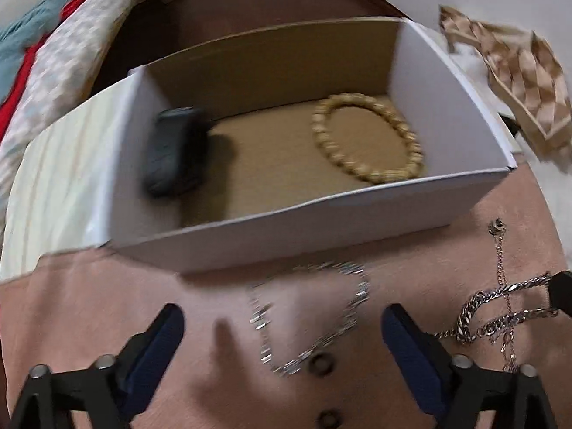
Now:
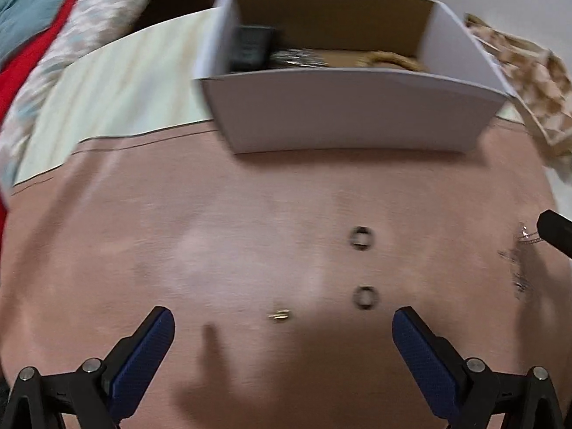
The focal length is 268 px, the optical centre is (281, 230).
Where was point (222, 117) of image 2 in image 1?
[146, 262]
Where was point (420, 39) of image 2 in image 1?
[390, 72]
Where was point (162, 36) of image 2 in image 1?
[104, 110]
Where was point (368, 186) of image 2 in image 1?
[330, 300]
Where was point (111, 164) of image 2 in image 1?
[71, 281]
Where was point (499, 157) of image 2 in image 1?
[495, 212]
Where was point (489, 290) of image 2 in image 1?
hidden
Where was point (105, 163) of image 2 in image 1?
[66, 279]
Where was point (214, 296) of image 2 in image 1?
[186, 420]
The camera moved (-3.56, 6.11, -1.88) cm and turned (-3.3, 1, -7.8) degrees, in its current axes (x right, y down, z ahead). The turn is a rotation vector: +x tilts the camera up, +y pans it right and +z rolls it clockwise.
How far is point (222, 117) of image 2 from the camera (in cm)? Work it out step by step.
Match in image 1: (146, 262)
Lens distortion: too large to triangulate
Estimated depth ~ 13.4 cm
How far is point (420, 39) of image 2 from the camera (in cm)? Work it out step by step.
Match in image 1: (390, 72)
Lens distortion: too large to triangulate
Estimated depth ~ 17.7 cm
